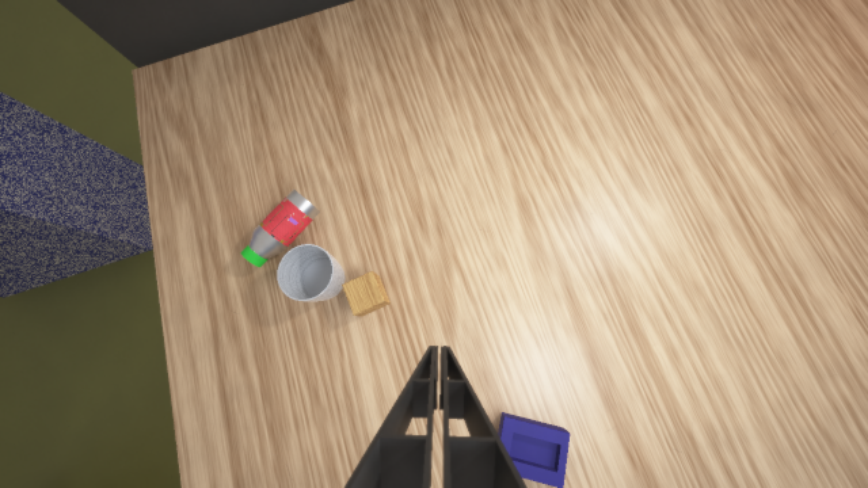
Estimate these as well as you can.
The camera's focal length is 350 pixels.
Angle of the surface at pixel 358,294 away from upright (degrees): 90
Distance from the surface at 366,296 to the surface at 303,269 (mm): 105
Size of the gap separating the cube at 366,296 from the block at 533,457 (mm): 186
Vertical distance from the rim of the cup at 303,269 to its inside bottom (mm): 58
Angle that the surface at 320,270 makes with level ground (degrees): 0
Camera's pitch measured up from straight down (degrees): 14
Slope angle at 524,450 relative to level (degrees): 1
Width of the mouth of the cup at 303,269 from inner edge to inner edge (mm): 64
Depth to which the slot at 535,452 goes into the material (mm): 12
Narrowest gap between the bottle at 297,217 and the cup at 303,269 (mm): 31
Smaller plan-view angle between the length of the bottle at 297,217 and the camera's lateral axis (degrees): 50
